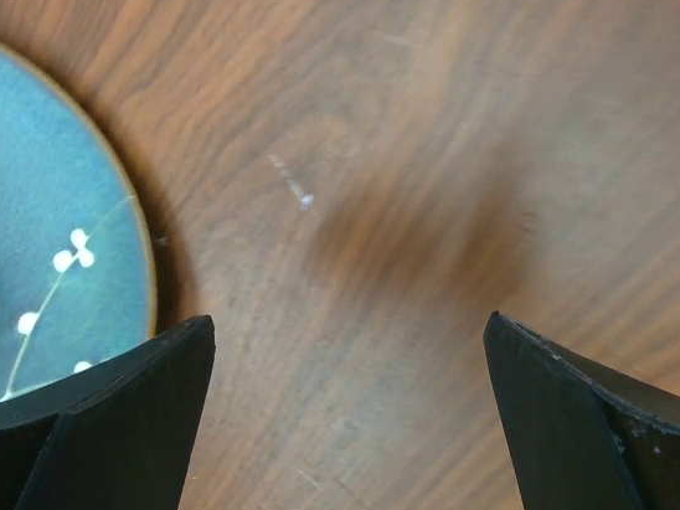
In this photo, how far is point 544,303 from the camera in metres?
0.177

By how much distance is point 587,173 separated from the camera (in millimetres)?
164

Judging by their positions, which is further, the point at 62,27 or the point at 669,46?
the point at 62,27

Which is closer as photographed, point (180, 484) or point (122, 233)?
point (180, 484)

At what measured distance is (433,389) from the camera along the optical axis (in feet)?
0.633

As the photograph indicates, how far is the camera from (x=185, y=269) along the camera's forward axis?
20.3 cm

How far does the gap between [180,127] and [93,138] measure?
0.124 ft

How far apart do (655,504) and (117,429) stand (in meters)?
0.088

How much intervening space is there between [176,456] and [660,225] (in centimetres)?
16.7

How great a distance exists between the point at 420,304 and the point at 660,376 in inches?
3.64

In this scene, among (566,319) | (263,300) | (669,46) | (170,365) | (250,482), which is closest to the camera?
(170,365)

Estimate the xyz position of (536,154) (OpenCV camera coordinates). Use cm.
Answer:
(6.8, -3.4, 16.6)

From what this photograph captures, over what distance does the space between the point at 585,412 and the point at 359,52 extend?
0.136 metres

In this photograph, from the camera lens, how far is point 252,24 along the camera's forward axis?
0.176 m

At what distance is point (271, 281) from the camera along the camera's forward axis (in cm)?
19.7

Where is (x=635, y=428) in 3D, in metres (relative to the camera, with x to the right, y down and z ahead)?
(0.043, 0.025, 0.069)

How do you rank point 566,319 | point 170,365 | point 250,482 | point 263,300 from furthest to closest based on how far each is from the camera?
point 250,482
point 263,300
point 566,319
point 170,365

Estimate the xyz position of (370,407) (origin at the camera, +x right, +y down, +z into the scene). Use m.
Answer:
(0.013, 0.063, 0.200)

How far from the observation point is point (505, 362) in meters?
0.129

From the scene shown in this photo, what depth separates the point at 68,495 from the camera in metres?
0.074

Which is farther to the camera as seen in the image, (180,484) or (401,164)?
(401,164)

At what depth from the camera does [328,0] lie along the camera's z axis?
16.9cm

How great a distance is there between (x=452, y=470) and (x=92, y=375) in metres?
0.156
